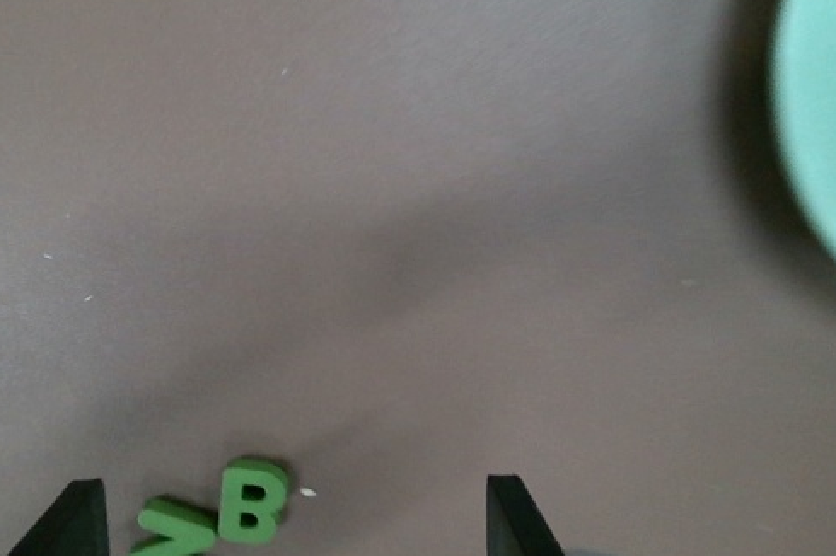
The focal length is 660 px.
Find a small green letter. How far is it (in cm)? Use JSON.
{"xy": [255, 485], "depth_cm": 24.6}
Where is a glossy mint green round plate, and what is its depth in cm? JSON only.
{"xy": [826, 46], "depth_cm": 21.6}
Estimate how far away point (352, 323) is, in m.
0.25
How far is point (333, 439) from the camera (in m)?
0.25
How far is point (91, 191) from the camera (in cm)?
24.3
